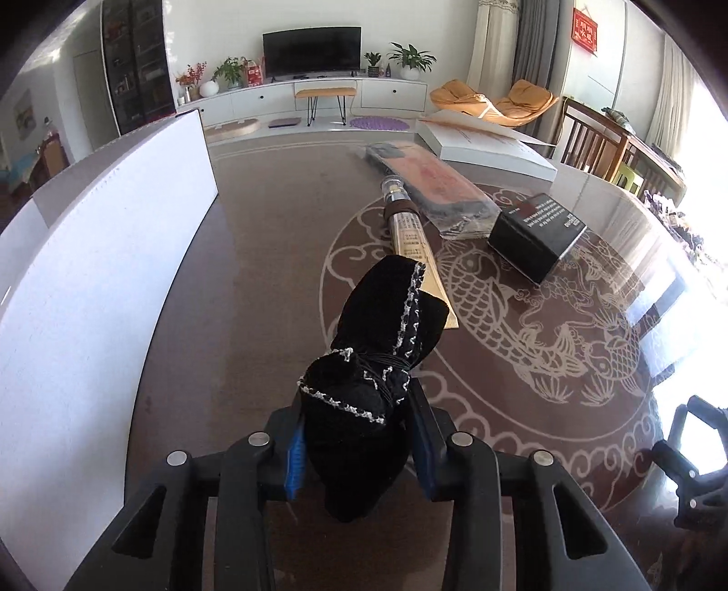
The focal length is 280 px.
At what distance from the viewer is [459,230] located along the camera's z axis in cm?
20.8

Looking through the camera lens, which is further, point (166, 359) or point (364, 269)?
point (364, 269)

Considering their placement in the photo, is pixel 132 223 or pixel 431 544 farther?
pixel 132 223

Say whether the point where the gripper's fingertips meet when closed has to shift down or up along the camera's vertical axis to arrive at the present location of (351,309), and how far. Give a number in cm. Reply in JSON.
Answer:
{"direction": "up", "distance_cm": 3.7}

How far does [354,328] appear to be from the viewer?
4.30 inches

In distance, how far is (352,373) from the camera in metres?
0.09

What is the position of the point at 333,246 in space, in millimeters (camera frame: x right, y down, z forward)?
(-17, -50, 201)

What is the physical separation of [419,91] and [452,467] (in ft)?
9.59

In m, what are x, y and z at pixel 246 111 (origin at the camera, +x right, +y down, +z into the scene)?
(-1.056, -1.944, 1.992)

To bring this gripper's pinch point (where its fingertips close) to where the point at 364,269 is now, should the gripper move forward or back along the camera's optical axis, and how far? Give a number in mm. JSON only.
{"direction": "forward", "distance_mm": 57}

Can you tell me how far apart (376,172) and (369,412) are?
0.898 ft

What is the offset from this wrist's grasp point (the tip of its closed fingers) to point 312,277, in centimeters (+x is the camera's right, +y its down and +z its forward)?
(-2.9, -5.9, 5.2)

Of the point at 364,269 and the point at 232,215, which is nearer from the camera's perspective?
the point at 364,269

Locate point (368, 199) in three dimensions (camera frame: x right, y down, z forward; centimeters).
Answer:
(1.1, -10.8, 24.4)

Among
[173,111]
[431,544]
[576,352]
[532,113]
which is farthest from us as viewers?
[173,111]

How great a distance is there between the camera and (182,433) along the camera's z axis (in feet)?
0.38

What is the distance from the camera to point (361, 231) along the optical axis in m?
0.21

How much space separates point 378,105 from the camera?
208.1cm

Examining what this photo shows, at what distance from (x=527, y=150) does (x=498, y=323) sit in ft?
1.26

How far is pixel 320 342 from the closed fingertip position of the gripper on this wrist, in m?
0.04

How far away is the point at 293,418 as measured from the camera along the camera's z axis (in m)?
0.09

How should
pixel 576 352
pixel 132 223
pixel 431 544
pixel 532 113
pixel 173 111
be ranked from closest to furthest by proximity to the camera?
pixel 431 544 < pixel 132 223 < pixel 576 352 < pixel 532 113 < pixel 173 111

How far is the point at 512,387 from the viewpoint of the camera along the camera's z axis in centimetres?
13.8

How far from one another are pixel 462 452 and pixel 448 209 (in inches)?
7.91

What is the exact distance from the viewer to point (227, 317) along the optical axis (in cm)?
16.1

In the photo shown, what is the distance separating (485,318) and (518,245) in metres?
0.07

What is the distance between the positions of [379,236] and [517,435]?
0.17m
